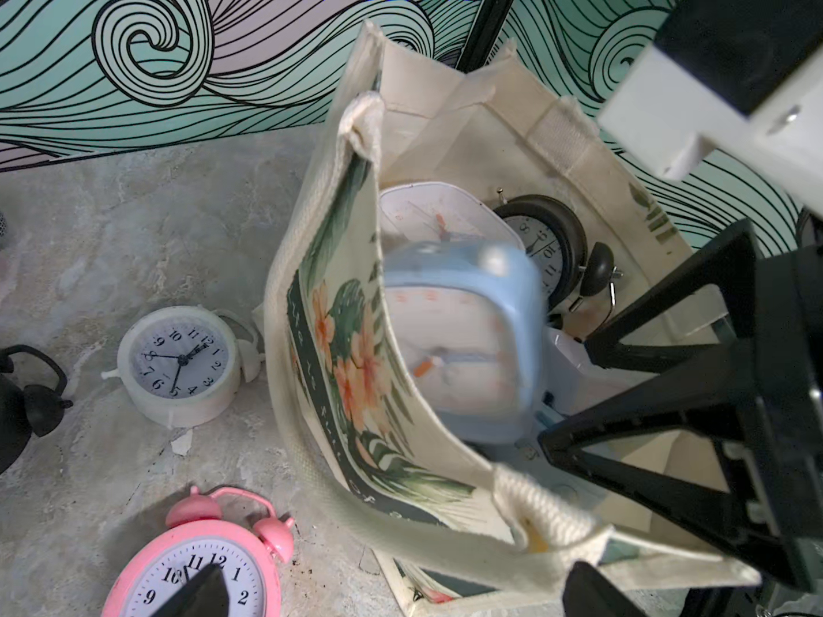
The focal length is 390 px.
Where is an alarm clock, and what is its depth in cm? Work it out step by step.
Location: (182, 358)
Edge pixels: (141, 319), (230, 400)
Size in pixels = √((230 − 141)² + (400 − 319)²) = 120 px
Physical size ≈ 9.4 cm
Depth = focal length × physical size / size in pixels = 390 × 9.4 / 120 = 30.6 cm
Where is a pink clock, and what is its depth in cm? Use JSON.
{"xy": [202, 539], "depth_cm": 27.4}
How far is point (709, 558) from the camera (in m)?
0.123
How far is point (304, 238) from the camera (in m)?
0.159
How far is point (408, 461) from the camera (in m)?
0.141
